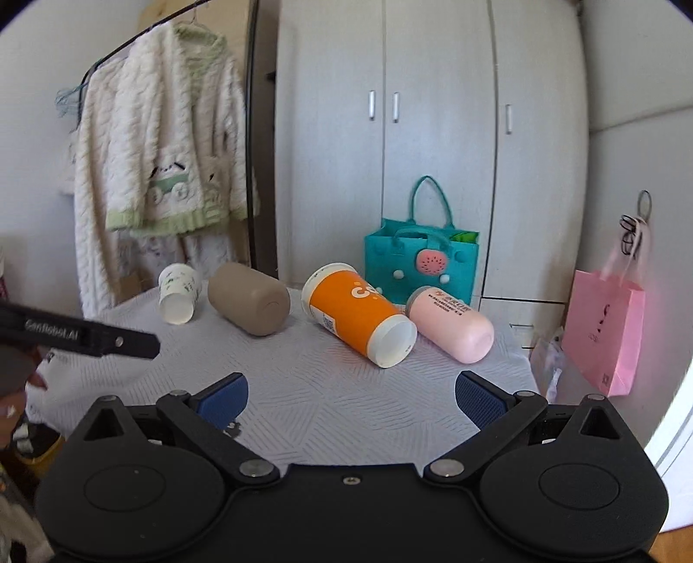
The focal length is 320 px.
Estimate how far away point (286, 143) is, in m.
0.939
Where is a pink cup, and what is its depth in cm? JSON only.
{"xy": [441, 317], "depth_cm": 36.1}
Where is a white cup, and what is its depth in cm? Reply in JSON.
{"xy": [179, 280], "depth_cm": 42.2}
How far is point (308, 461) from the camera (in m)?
0.225
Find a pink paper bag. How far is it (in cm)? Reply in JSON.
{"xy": [602, 335], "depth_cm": 63.0}
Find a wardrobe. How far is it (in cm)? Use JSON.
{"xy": [470, 94], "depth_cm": 79.3}
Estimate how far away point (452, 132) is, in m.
0.852
